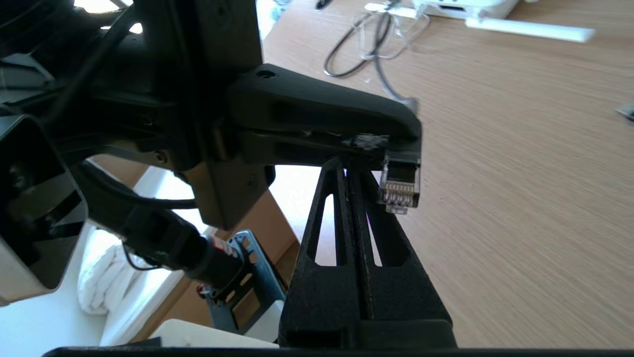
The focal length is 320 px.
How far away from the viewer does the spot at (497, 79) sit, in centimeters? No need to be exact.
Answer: Somewhere near 41 centimeters.
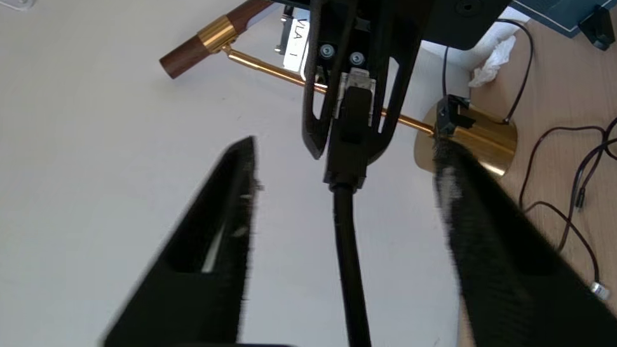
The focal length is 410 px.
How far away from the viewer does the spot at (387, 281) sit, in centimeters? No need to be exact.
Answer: Somewhere near 57 centimeters.
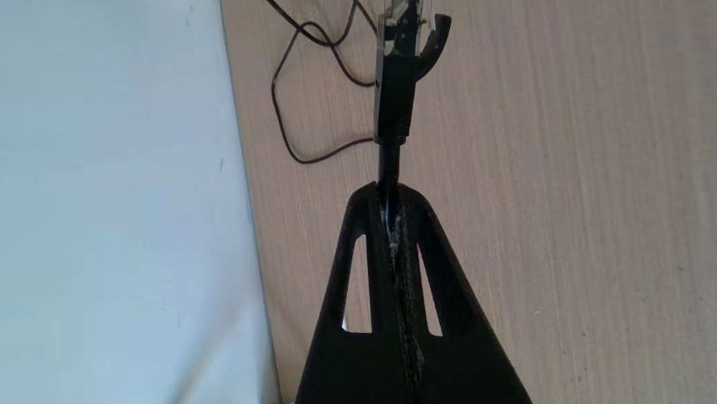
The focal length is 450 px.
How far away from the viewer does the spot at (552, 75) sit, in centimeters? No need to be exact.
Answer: Somewhere near 36 centimeters.
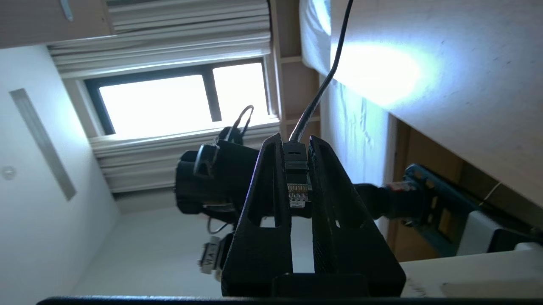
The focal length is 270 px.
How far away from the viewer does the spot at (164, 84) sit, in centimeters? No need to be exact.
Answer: Somewhere near 252 centimeters.
